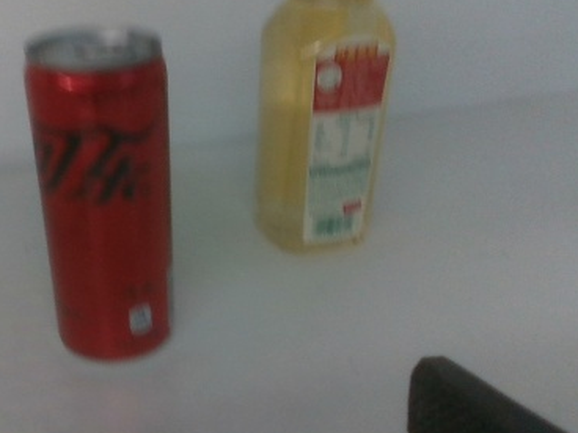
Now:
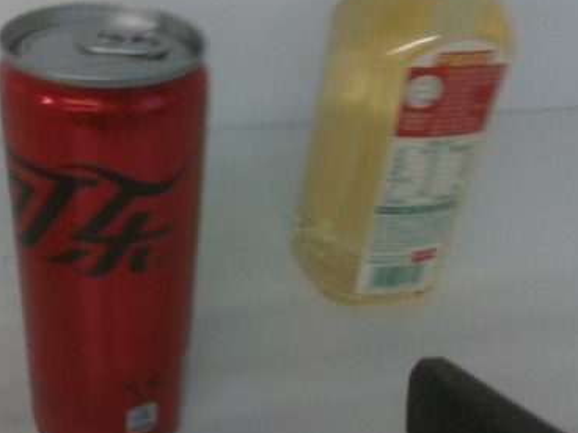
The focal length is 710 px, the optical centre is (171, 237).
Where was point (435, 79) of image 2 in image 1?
[336, 66]
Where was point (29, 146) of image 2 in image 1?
[49, 114]
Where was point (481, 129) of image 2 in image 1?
[378, 103]
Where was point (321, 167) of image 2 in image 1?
[267, 147]
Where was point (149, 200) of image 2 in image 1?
[131, 145]
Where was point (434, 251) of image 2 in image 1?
[359, 205]
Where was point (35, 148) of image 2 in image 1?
[53, 114]
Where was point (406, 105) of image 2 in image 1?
[318, 90]
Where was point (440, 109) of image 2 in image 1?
[343, 89]
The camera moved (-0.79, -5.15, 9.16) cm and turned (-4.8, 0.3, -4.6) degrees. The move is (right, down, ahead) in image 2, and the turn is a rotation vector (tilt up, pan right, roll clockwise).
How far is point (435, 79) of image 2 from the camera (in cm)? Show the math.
In image 1: (336, 66)
Lens distortion: small
Corrected for the turn = (336, 66) rotated by (4.8, -0.3, 4.6) degrees = (352, 16)
Disparity in x = 352 − 435 = -83 px
Pixels from centre = 352 − 171 = 181 px
Depth = (focal length × move right − pixels from centre × move ahead) / disparity = (710 × (-0.79) − 181 × 9.16) / (-83) = (-560.9 − 1657.96) / (-83) = -2218.86 / (-83) = 26.7 cm
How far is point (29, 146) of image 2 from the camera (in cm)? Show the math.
In image 1: (49, 114)
Lens distortion: small
Corrected for the turn = (49, 114) rotated by (4.8, -0.3, 4.6) degrees = (56, 42)
Disparity in y = 42 − 146 = -104 px
Pixels from centre = 42 − 237 = -195 px
Depth = (focal length × move down − pixels from centre × move ahead) / disparity = (710 × (-5.15) − (-195) × 9.16) / (-104) = (-3656.5 − (-1786.2)) / (-104) = -1870.3 / (-104) = 18.0 cm
